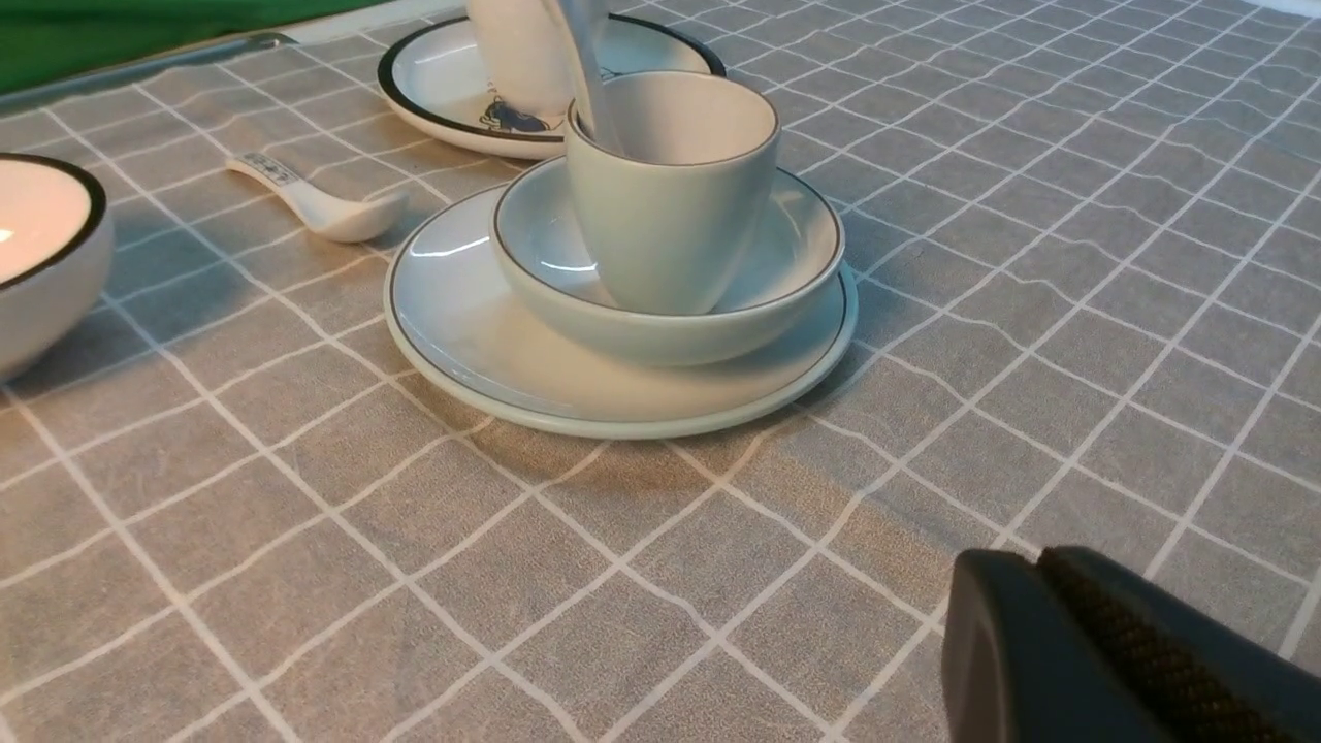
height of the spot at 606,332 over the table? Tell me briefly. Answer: Its height is 4.2 centimeters.
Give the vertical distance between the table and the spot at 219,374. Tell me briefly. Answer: Its height is 0.0 centimeters.
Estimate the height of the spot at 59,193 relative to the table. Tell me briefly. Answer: Its height is 4.6 centimeters.
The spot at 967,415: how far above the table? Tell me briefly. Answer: Its height is 0.0 centimeters.
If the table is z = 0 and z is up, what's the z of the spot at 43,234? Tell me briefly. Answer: Its height is 3.5 centimeters.
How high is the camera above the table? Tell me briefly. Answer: The camera is at 22.0 centimeters.
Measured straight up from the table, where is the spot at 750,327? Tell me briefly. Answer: Its height is 4.4 centimeters.
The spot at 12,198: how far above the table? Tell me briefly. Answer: It's 4.1 centimeters up.
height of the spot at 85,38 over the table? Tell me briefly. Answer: It's 1.8 centimeters up.
